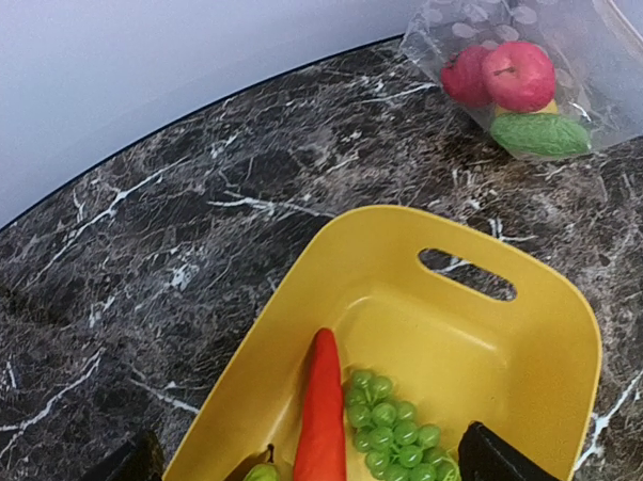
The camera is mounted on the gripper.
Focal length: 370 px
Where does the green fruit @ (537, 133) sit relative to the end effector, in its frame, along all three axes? About 226 millimetres to the right, 78 millimetres up and 259 millimetres forward.
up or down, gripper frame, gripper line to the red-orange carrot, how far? 145 millimetres down relative to the gripper axis.
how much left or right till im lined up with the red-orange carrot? It's 10 millimetres to the right.
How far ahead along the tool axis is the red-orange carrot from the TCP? About 102 millimetres along the axis.
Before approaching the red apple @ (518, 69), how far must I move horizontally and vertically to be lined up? Slide 198 millimetres to the right and 138 millimetres up.
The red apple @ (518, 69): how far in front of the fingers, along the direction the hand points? About 259 millimetres, forward only.
